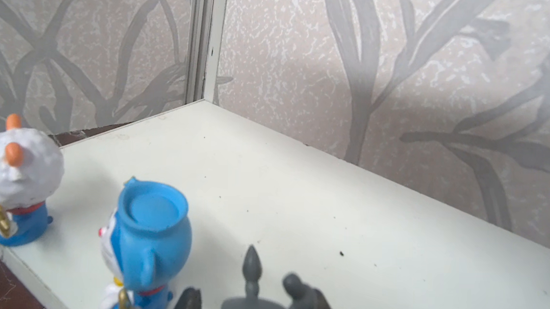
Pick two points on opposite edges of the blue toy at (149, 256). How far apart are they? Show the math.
Physical size ≈ 2.7 cm
Endpoints: (100, 238), (181, 269)
Size in pixels = sqrt((181 - 100)^2 + (269 - 238)^2) = 87 px
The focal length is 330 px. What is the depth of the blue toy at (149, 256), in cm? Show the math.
Depth = focal length * physical size / size in pixels = 330 * 2.7 / 87 = 10.2 cm
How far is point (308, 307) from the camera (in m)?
0.080
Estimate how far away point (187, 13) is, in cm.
69.2
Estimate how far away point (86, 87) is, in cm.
60.9
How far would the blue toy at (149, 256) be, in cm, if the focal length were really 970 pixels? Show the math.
Depth = focal length * physical size / size in pixels = 970 * 2.7 / 87 = 30.1 cm
